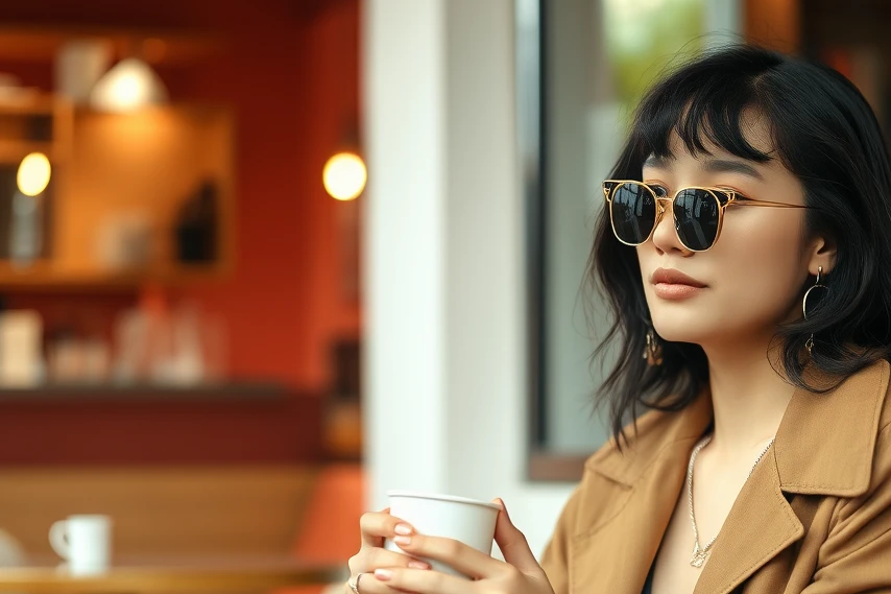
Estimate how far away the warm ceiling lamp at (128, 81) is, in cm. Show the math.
Edges: (90, 93), (166, 93)
Real span ≈ 36.6 cm
Span in pixels = 166 − 90 = 76 px
Focal length ≈ 1710 px
Depth = focal length × real span / span in pixels = 1710 × 36.6 / 76 = 823.5 cm
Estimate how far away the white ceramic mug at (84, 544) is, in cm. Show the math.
Edges: (49, 541), (111, 541)
Real span ≈ 11.8 cm
Span in pixels = 111 − 49 = 62 px
Depth = focal length × real span / span in pixels = 1710 × 11.8 / 62 = 325.5 cm
